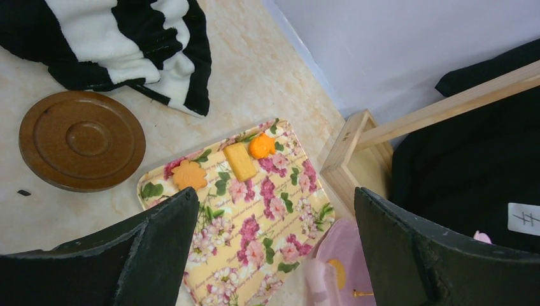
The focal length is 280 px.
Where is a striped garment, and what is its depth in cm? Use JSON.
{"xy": [127, 44], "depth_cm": 30.1}
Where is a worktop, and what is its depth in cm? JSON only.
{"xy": [267, 70], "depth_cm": 54.5}
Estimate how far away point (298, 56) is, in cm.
64.5
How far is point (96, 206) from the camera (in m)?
0.276
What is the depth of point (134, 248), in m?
0.081
